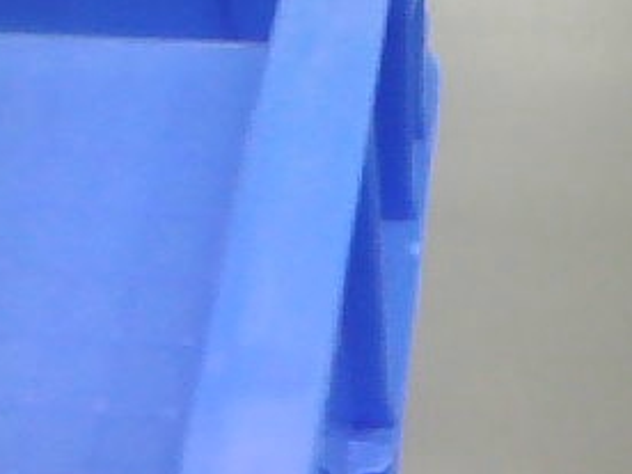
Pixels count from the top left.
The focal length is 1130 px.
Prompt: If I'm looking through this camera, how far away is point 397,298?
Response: I'd estimate 13.9 inches.

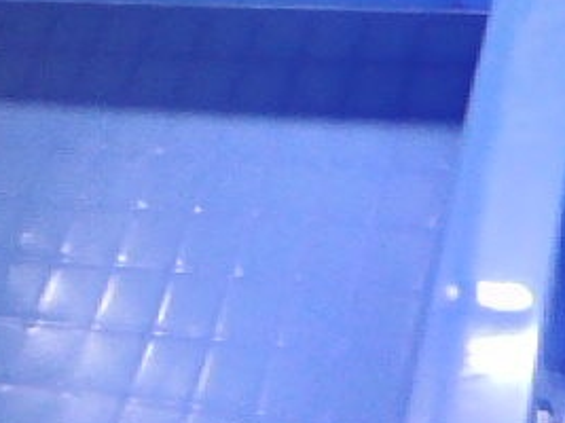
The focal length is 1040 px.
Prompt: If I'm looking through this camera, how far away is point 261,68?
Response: I'd estimate 14.4 inches.

